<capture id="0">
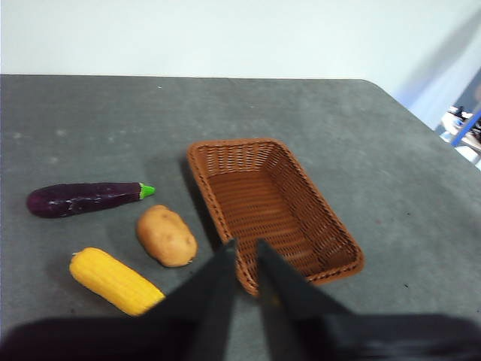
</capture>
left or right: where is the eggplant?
left

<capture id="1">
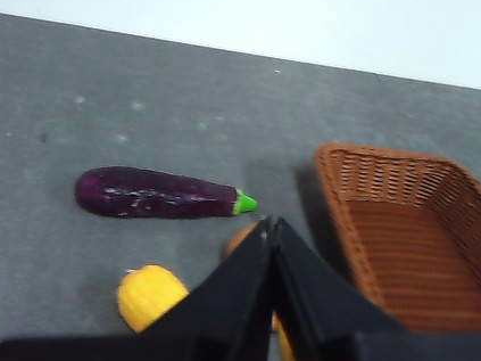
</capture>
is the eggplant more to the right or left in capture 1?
left

